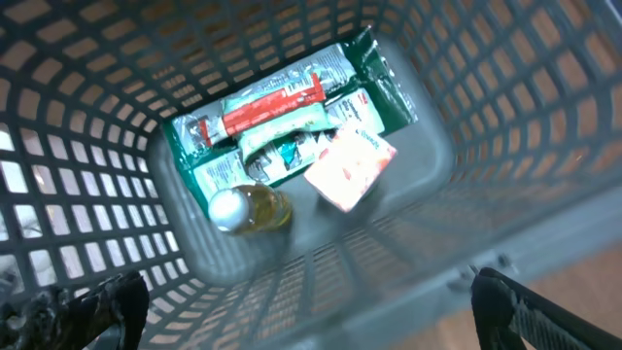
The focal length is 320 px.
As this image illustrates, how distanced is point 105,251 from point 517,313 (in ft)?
1.005

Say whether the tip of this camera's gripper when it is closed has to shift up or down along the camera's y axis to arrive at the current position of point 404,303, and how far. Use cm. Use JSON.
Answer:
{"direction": "down", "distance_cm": 2.7}

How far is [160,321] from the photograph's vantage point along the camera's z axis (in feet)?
0.894

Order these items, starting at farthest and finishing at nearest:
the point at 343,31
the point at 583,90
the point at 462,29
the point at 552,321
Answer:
the point at 343,31, the point at 462,29, the point at 583,90, the point at 552,321

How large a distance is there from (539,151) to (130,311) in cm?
28.8

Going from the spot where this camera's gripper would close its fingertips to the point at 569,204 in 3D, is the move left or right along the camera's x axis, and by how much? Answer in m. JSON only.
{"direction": "right", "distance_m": 0.125}

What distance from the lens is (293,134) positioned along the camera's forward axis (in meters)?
0.388

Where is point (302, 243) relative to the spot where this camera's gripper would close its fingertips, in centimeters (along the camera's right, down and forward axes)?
(-1.0, 4.9, 29.0)

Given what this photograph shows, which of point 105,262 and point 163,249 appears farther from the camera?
point 163,249

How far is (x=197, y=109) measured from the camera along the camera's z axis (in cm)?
40.3

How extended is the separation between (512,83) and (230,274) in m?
0.355

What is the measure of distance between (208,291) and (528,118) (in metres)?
0.359

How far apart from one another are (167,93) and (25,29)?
0.141m

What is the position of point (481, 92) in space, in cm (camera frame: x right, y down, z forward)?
(16.5, -8.0, 30.4)

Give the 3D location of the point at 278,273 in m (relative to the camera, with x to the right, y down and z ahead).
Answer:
(-0.035, 0.103, 0.330)

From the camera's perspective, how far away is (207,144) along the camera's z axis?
38.1 cm

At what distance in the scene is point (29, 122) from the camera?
9.85 inches

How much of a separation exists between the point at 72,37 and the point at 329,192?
248 mm

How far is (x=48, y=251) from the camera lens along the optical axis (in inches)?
8.85

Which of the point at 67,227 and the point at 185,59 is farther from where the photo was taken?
the point at 185,59

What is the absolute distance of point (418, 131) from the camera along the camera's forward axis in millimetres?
395

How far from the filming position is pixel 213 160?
0.393 m

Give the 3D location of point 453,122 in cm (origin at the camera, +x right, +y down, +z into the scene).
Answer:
(16.5, -6.1, 36.5)

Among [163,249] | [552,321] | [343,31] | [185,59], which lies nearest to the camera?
[552,321]

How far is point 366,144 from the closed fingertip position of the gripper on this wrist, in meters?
0.207

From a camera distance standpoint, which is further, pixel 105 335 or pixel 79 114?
pixel 79 114

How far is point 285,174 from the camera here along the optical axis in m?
0.385
